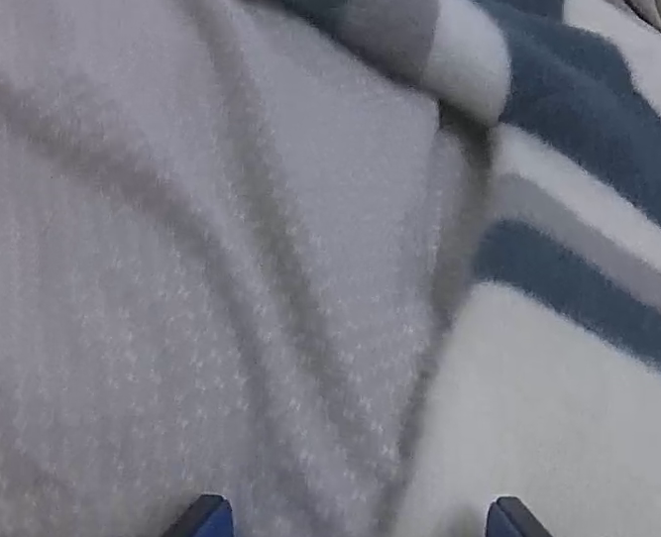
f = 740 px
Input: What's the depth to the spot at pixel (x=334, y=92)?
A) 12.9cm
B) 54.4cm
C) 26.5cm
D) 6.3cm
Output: C)
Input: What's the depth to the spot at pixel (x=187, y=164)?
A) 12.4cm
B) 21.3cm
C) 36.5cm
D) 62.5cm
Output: B)
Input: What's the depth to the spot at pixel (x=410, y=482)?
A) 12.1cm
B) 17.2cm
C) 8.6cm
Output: B)
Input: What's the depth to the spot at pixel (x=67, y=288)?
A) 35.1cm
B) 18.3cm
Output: B)
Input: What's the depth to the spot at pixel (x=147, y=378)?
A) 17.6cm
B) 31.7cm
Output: A)
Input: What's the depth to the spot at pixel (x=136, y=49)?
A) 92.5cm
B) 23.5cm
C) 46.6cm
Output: B)
